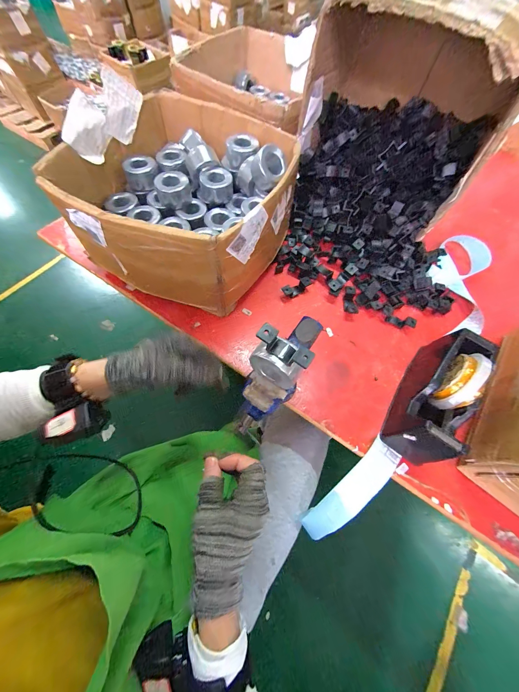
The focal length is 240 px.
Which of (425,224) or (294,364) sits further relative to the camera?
(425,224)

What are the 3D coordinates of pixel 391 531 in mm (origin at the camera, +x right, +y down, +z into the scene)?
(639, 900, 1164)

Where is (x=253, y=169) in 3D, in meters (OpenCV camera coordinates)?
(-0.011, -0.320, 0.437)

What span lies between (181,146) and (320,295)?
42.2 cm

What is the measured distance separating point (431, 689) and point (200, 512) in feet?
4.465

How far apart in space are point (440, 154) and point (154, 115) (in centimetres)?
57.5

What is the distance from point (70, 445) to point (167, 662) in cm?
34.2

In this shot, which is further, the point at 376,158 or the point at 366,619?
the point at 366,619

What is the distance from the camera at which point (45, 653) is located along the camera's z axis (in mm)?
186

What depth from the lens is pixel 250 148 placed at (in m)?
0.454

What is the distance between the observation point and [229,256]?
1.146 ft

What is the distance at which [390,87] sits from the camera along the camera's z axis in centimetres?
50.8

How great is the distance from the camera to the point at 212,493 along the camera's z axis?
0.828 feet

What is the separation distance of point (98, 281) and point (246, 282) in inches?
60.16

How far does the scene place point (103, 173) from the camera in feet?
1.472

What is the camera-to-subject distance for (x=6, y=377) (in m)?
0.290

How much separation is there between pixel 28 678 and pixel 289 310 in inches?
19.32

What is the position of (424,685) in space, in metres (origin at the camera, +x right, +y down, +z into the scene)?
(0.583, 1.199, 0.848)

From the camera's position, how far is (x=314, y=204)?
20.81 inches

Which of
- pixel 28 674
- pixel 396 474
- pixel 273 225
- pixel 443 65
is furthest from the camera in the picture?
pixel 443 65

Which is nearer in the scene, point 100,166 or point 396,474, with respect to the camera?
point 396,474

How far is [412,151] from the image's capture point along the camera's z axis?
48.8cm

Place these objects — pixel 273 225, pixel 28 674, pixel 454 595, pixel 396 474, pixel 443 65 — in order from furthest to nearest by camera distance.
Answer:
pixel 454 595
pixel 443 65
pixel 273 225
pixel 396 474
pixel 28 674
